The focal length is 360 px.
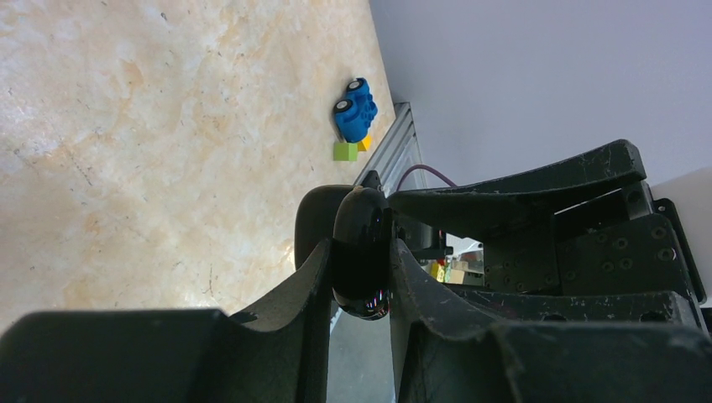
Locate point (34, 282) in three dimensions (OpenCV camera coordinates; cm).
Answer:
(-20.4, 5.1, 22.4)

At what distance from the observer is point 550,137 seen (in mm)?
692

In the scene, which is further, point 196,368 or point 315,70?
point 315,70

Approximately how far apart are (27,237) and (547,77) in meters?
0.701

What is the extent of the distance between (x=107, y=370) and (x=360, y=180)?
567 mm

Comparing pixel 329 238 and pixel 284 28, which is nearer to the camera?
pixel 329 238

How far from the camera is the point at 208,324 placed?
1.39 inches

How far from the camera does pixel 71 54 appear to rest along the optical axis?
234 mm

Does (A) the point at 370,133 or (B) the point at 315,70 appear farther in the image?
(A) the point at 370,133

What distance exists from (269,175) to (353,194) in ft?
0.924

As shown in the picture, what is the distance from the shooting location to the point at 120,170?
0.265m

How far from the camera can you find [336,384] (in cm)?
55.5

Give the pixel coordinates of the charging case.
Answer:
(360, 251)

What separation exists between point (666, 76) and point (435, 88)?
1.197 ft

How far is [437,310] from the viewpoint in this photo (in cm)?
7.9

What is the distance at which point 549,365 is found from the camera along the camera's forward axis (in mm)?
31

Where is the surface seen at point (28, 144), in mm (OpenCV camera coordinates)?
(-202, -34, 217)

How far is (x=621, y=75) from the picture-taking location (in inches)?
22.74
